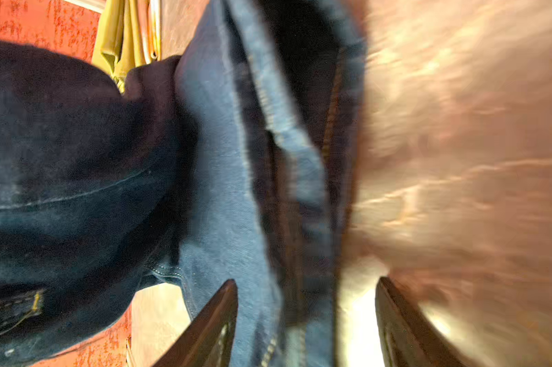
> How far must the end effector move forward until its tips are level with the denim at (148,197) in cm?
7.3 centimeters
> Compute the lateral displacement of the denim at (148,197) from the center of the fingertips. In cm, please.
Left: 10.7 centimeters
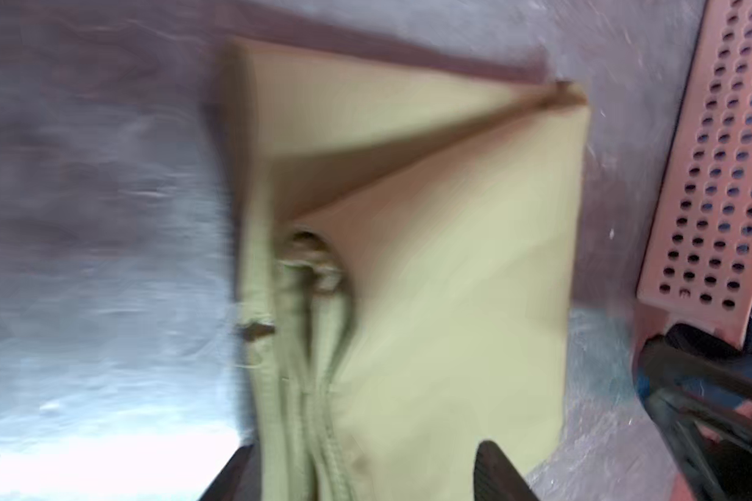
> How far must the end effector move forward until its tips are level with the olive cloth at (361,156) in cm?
8.8 centimeters
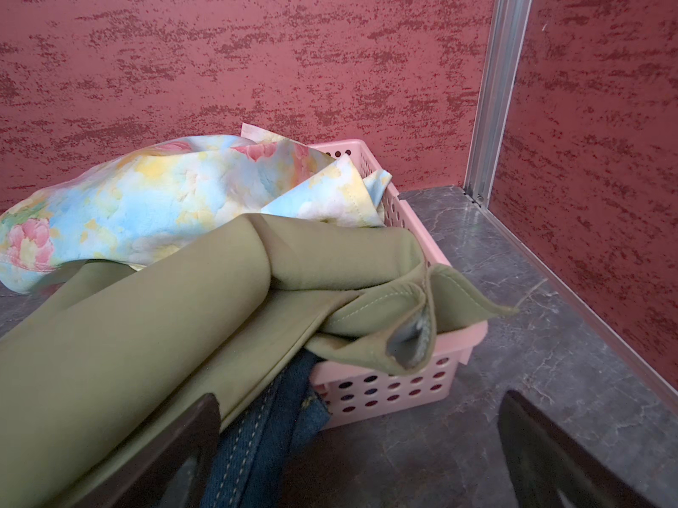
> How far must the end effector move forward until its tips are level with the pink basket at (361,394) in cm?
5.5 centimeters
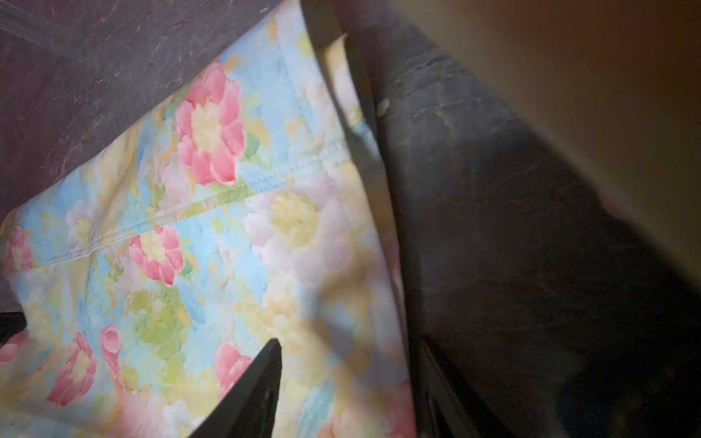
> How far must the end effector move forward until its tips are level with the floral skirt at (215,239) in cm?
4.1 centimeters
